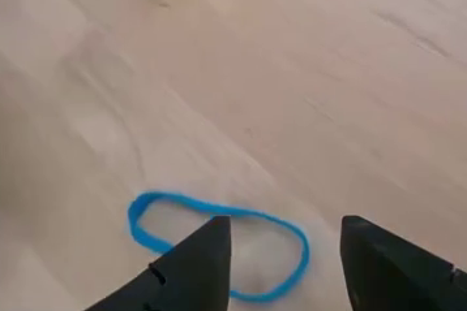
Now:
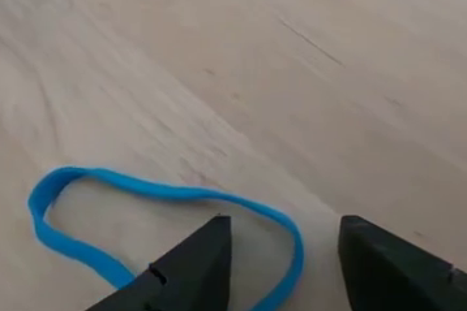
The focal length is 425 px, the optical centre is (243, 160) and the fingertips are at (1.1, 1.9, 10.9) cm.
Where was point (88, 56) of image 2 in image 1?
[162, 114]
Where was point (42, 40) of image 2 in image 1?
[131, 102]
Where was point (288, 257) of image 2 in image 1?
[298, 256]
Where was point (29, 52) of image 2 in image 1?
[122, 110]
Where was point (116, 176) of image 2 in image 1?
[182, 198]
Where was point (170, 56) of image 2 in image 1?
[219, 116]
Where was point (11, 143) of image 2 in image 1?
[111, 173]
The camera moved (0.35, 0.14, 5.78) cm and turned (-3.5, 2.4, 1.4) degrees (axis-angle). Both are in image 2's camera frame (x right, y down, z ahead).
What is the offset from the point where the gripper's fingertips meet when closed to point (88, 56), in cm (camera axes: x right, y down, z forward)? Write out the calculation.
Match in image 1: (162, 114)
Lens distortion: small
Without the rotation = (162, 114) rotated by (3.5, -2.4, -1.4) degrees = (141, 89)
Shift in x = 141 - 88 = 53 px
Pixels from centre = 141 - 243 = -102 px
Depth = (focal length * move right - pixels from centre * move ahead) / shift = (425 * 0.35 - (-102) * 5.78) / 53 = (148.75 - (-589.56)) / 53 = 738.31 / 53 = 13.9 cm
Right of the camera = (x - centre x) * depth / focal length = (88 - 243) * 13.9 / 425 = -5.1 cm
Down from the camera = (y - centre y) * depth / focal length = (56 - 160) * 13.9 / 425 = -3.4 cm
From the fingertips = (right, down, depth) - fingertips = (-5.1, -3.4, 13.9) - (1.1, 1.9, 10.9) = (-6.2, -5.3, 3.0) cm
Would closing now pinch that exact spot? no
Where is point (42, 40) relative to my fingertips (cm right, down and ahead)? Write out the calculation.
Match in image 1: (131, 102)
Lens distortion: small
Without the rotation = (131, 102) rotated by (3.5, -2.4, -1.4) degrees = (109, 77)
Shift in x = 109 - 42 = 67 px
Pixels from centre = 109 - 243 = -134 px
Depth = (focal length * move right - pixels from centre * move ahead) / shift = (425 * 0.35 - (-134) * 5.78) / 67 = (148.75 - (-774.52)) / 67 = 923.27 / 67 = 13.8 cm
Right of the camera = (x - centre x) * depth / focal length = (42 - 243) * 13.8 / 425 = -6.5 cm
Down from the camera = (y - centre y) * depth / focal length = (40 - 160) * 13.8 / 425 = -3.9 cm
From the fingertips = (right, down, depth) - fingertips = (-6.5, -3.9, 13.8) - (1.1, 1.9, 10.9) = (-7.6, -5.8, 2.9) cm
Would closing now pinch that exact spot? no
